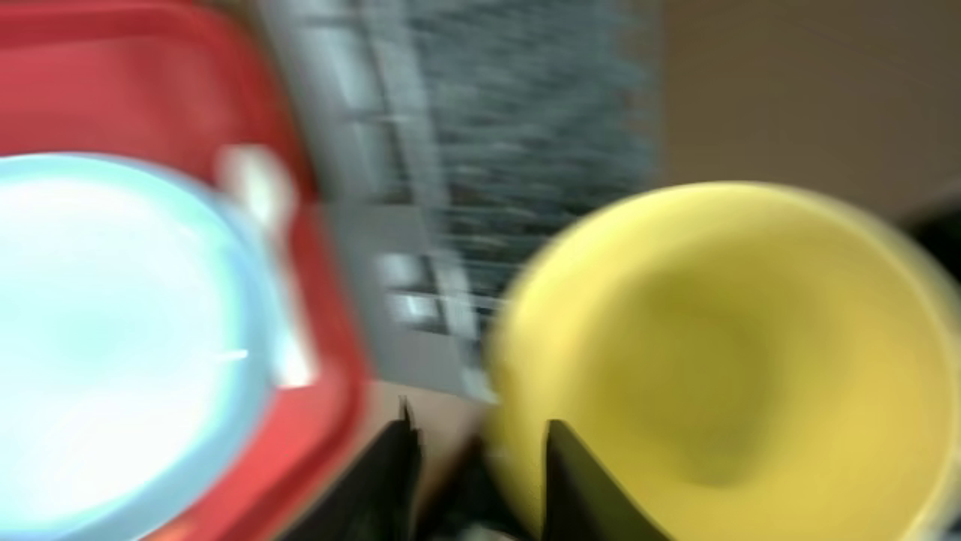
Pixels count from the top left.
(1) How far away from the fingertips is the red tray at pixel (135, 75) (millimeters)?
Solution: 253
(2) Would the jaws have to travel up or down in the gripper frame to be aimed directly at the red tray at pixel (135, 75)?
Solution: up
